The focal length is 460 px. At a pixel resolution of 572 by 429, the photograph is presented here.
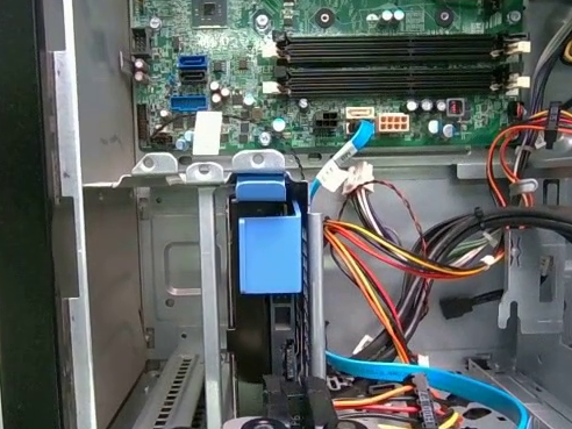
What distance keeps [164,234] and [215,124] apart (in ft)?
0.34

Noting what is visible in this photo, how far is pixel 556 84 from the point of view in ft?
1.01

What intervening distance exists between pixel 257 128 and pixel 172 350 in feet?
0.52

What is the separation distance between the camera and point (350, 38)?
285 millimetres

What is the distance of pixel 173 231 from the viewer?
1.005 ft

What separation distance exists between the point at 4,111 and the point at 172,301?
0.654 feet

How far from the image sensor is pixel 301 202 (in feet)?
0.55

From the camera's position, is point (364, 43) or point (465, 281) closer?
point (364, 43)

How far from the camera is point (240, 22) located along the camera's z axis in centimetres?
28.5

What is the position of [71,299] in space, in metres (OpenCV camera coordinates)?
(-0.068, 0.027, 0.142)

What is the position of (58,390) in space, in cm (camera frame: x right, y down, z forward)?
(-7.1, 5.5, 13.9)

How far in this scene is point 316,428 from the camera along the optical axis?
0.12 m

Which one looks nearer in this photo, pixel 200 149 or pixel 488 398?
pixel 488 398

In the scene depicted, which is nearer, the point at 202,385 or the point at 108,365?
the point at 108,365

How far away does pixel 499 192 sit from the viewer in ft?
0.95

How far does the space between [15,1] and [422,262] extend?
206mm

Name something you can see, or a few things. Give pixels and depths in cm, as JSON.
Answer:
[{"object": "disk", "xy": [269, 242], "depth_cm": 15.4}]

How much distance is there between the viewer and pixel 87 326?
0.473 feet
